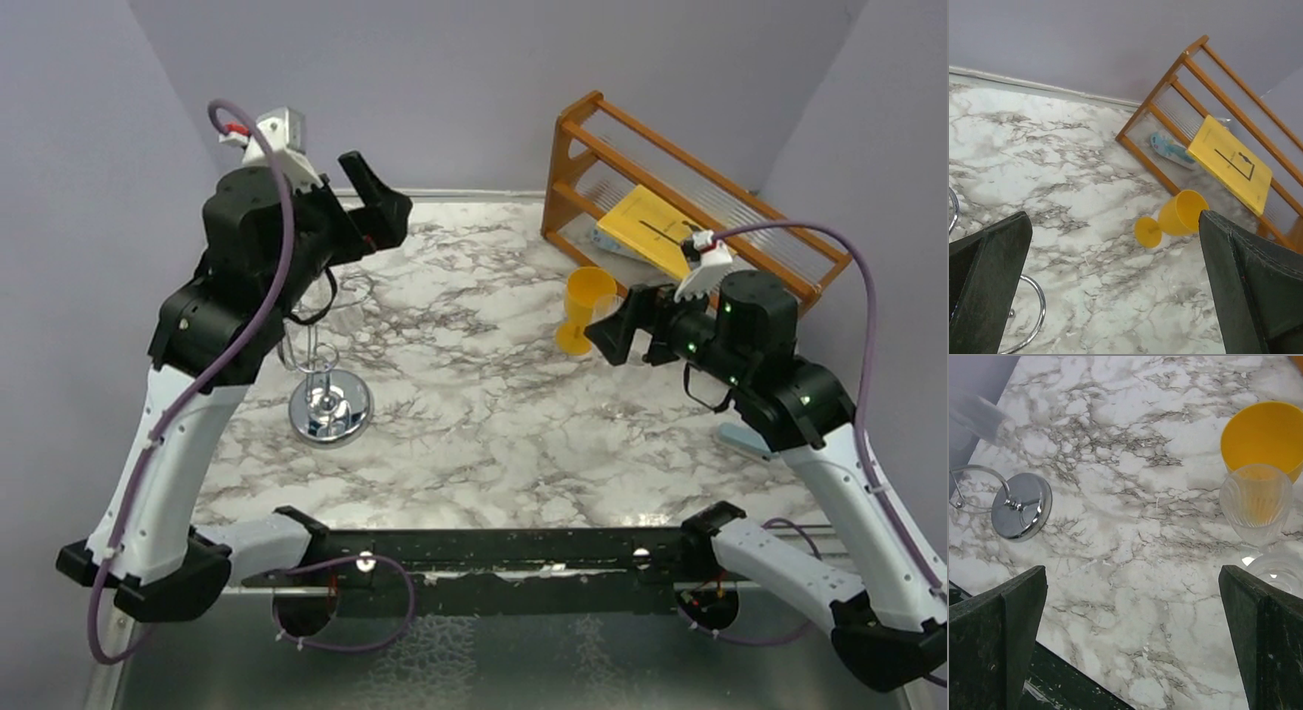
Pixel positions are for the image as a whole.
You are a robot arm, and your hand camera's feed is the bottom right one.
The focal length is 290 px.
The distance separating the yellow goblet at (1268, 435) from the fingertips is 236 mm.
